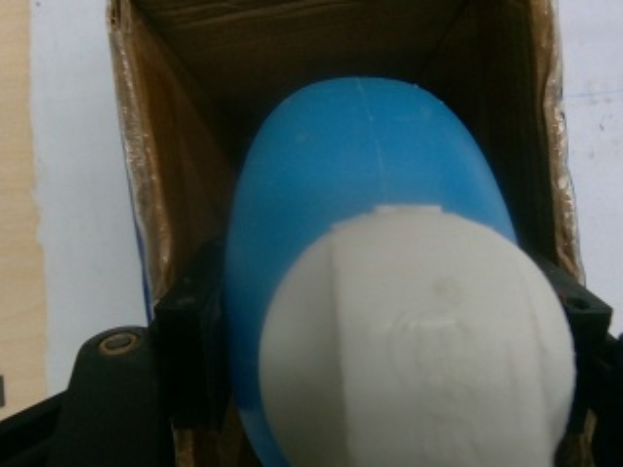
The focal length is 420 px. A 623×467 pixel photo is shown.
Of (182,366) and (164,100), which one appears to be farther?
(164,100)

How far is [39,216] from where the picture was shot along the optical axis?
0.264m

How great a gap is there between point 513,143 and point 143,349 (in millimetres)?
96

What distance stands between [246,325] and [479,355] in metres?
0.040

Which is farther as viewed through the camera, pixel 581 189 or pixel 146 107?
pixel 581 189

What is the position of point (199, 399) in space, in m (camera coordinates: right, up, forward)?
(-0.020, -0.030, 0.075)

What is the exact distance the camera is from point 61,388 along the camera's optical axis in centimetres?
26.2

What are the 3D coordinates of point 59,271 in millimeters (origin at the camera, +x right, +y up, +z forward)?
(-154, -23, 259)

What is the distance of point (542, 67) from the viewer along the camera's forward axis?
0.308ft

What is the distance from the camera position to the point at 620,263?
0.831 ft

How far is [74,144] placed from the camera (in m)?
0.257

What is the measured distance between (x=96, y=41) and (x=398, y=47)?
0.204 meters

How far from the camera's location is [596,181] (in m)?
0.254

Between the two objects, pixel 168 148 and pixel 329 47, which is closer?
pixel 168 148

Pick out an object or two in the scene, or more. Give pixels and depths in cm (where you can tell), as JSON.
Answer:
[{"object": "box", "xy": [174, 176], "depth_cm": 10.7}, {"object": "bottle", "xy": [365, 166]}]

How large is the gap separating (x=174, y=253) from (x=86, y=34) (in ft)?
0.799

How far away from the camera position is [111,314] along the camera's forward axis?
0.844 ft

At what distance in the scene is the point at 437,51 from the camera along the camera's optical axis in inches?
5.84
